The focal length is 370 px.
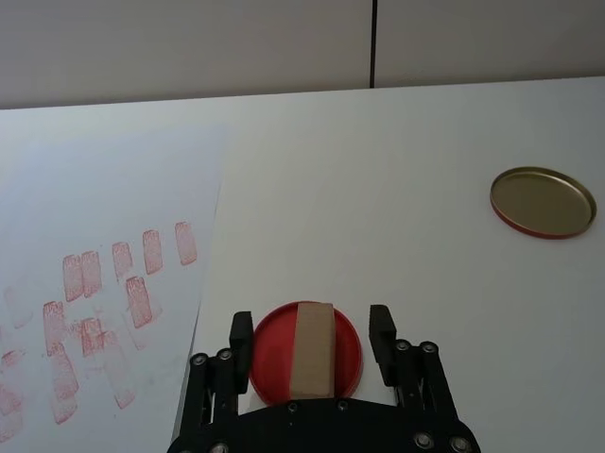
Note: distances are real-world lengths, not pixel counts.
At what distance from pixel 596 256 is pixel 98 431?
13.00 inches

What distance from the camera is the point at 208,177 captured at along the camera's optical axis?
12.93 inches

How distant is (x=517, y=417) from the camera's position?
7.55 inches

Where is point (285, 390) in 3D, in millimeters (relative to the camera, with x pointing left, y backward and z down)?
(8, -207, 92)

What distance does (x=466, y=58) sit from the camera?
14.05 inches

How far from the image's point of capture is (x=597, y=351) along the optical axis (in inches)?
8.24

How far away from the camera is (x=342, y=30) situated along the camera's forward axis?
1.126 ft

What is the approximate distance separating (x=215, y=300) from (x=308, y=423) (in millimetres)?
159

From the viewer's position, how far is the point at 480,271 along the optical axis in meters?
0.250

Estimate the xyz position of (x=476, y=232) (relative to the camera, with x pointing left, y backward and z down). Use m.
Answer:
(-0.129, -0.269, 0.004)

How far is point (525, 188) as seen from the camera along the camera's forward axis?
11.24 inches

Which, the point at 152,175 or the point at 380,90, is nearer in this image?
the point at 152,175

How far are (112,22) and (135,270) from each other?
0.805 feet

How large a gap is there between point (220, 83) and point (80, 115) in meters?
0.161

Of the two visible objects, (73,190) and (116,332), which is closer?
(116,332)

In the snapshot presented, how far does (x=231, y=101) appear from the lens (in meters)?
0.393

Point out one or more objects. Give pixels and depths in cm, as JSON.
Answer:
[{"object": "round gold lid", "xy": [542, 202], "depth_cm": 27.7}, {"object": "small light-tan wooden stamp block", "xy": [311, 350], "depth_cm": 18.4}]

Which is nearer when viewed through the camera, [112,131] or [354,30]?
[354,30]
